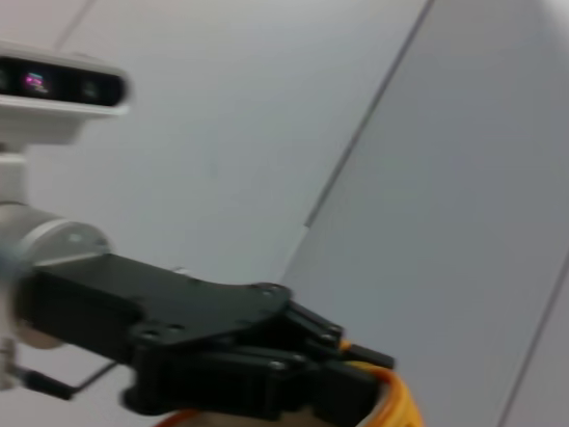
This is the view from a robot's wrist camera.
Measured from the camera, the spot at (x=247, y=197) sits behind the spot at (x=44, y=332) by 61.9 centimetres.
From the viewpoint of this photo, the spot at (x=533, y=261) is 61.7 centimetres away.
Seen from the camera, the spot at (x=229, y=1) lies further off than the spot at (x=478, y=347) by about 23.2 centimetres.
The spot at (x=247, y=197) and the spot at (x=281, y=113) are 13.2 centimetres apart.
